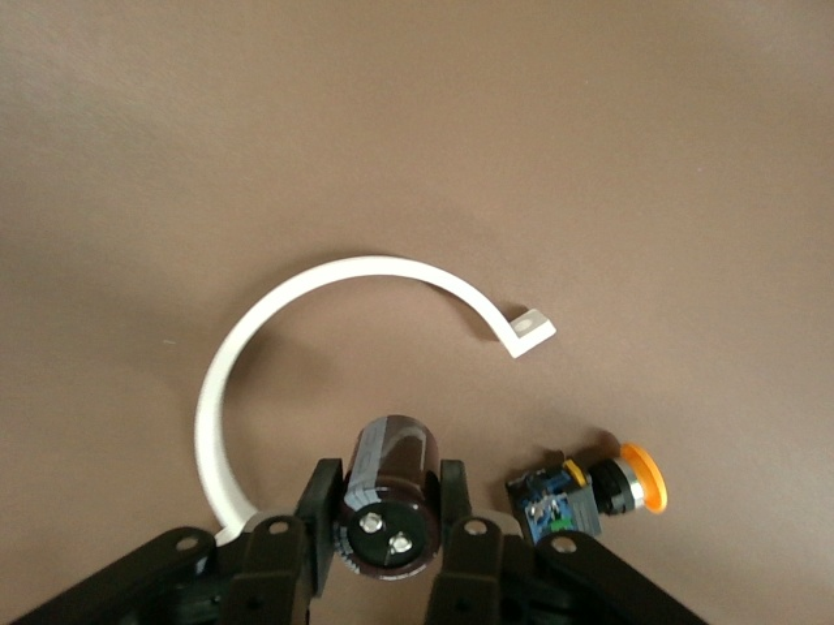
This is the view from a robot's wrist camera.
Operator: Which sits in front relative to the camera, the orange pushbutton at (613, 485) or the capacitor at (392, 492)?
Robot: the capacitor
Operator: What is the length of the capacitor at (392, 492) at its widest or tallest, whichever is longer? Roughly is fine.
Robot: 5 cm
Operator: If you stretched a string from the capacitor at (392, 492) straight to the orange pushbutton at (613, 485), how long would it be? Roughly is fine.
Robot: 17 cm
Operator: Does the capacitor at (392, 492) surpass 4 cm in width? Write 1 for yes and 0 for no.
Robot: 0
